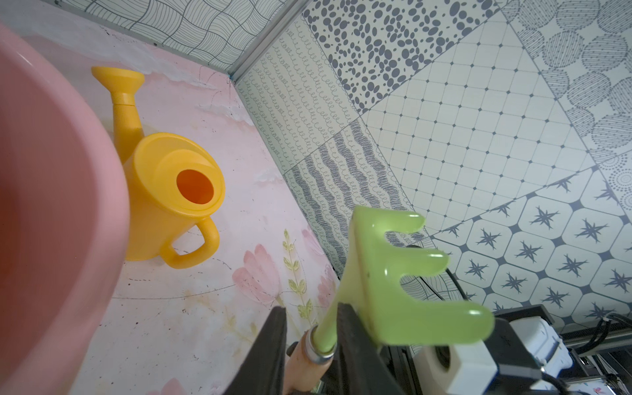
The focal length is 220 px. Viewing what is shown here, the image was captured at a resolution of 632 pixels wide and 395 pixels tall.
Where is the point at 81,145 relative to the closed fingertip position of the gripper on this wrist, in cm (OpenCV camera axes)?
(-12.0, -7.3, 2.0)

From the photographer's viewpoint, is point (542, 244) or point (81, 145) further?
point (542, 244)

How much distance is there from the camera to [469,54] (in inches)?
19.42

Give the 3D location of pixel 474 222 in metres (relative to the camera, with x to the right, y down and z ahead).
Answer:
(0.402, 0.069, 0.547)

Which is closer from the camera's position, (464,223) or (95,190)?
(95,190)

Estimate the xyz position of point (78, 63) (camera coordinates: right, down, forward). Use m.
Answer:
(-0.335, -0.173, 0.318)

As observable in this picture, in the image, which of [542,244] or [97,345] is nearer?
[97,345]

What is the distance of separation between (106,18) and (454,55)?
0.713 metres

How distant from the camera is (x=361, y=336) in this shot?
7.4 cm

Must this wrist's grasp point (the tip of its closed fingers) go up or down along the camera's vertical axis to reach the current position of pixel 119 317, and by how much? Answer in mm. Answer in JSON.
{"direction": "down", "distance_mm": 73}

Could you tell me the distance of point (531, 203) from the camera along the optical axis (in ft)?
1.633

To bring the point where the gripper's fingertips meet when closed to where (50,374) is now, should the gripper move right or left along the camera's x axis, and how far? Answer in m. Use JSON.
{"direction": "left", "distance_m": 0.089}

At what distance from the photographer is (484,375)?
11.5cm

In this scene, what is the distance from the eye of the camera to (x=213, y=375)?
0.904 feet

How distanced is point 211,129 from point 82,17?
24.2cm

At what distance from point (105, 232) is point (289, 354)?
153 mm

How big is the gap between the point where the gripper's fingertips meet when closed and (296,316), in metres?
0.384

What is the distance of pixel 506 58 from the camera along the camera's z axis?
1.544 ft

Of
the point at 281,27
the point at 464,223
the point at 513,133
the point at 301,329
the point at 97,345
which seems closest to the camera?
the point at 97,345

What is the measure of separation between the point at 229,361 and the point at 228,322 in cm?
4.6

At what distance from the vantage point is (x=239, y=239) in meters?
0.410

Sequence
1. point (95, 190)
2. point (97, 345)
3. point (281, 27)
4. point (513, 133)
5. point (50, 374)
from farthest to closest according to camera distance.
point (281, 27), point (513, 133), point (97, 345), point (95, 190), point (50, 374)

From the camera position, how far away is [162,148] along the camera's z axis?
0.721ft

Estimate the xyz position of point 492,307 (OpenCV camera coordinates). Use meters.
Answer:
(0.467, 0.277, 0.569)

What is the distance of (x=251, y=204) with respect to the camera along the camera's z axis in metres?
0.480

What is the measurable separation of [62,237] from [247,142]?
0.487m
